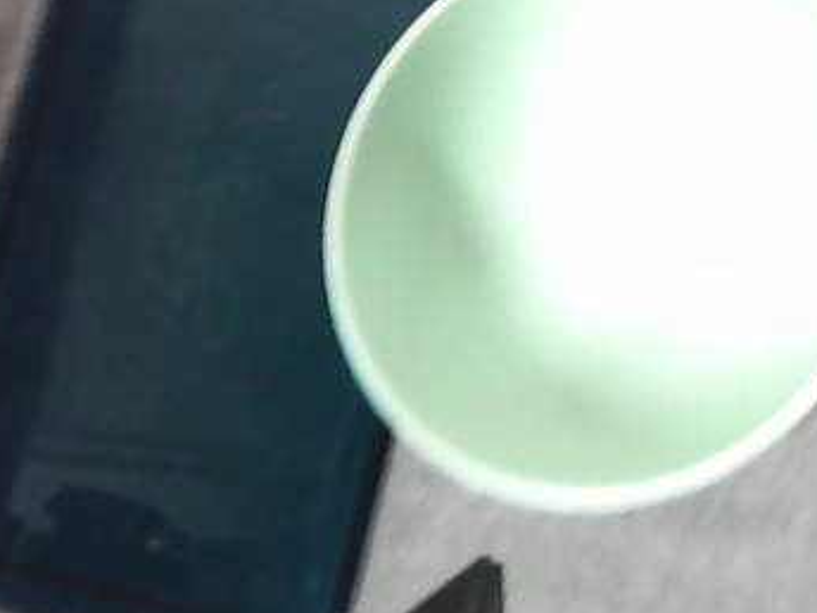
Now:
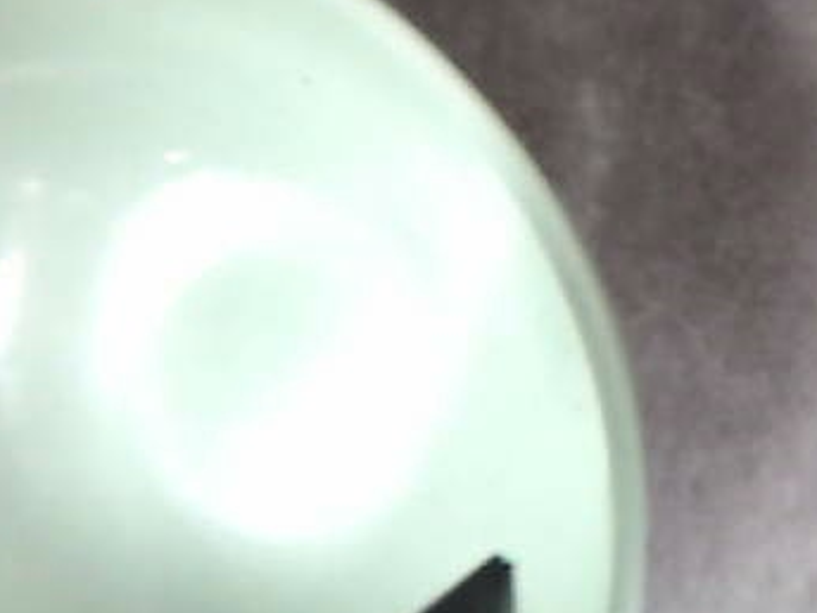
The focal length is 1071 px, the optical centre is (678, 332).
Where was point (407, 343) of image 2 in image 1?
[732, 214]
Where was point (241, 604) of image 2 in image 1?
[618, 382]
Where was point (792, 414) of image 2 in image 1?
out of view
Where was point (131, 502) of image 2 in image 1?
[557, 321]
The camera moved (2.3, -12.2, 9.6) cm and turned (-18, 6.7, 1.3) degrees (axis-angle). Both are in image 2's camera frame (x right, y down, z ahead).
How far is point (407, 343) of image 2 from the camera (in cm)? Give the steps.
Same point in image 1: (732, 214)
Lens distortion: small
Without the rotation = (732, 214) rotated by (18, -6.7, -1.3) degrees = (598, -152)
Disparity in y = -152 - 343 = -495 px
Pixels from centre = -152 - 332 = -484 px
Depth = (focal length × move down - pixels from centre × move ahead) / disparity = (1071 × (-12.2) - (-484) × 9.6) / (-495) = (-13066.2 - (-4646.4)) / (-495) = -8419.8 / (-495) = 17.0 cm
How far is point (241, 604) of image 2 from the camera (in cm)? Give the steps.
Same point in image 1: (618, 382)
Lens distortion: small
Without the rotation = (618, 382) rotated by (18, -6.7, -1.3) degrees = (483, 39)
Disparity in y = 39 - 604 = -565 px
Pixels from centre = 39 - 332 = -293 px
Depth = (focal length × move down - pixels from centre × move ahead) / disparity = (1071 × (-12.2) - (-293) × 9.6) / (-565) = (-13066.2 - (-2812.8)) / (-565) = -10253.4 / (-565) = 18.1 cm
